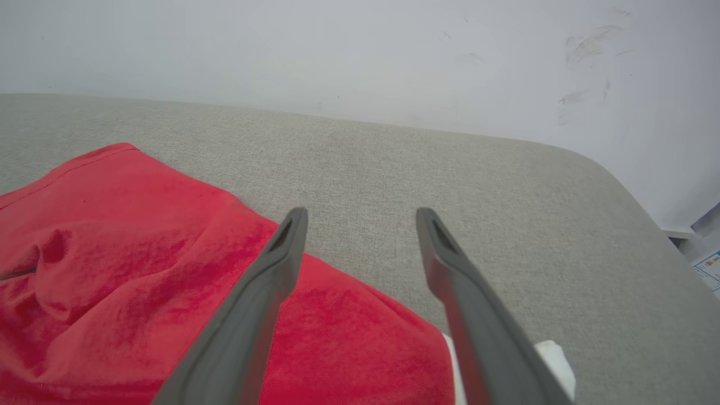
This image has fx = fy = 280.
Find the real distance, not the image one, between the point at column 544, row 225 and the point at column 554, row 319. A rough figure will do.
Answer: 10 cm
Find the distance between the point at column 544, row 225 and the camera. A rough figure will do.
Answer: 27 cm
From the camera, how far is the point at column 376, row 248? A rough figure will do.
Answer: 23 cm
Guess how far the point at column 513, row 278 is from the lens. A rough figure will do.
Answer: 22 cm
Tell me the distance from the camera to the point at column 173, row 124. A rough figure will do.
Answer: 35 cm
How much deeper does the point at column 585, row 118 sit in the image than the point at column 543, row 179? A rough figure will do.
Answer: 19 cm
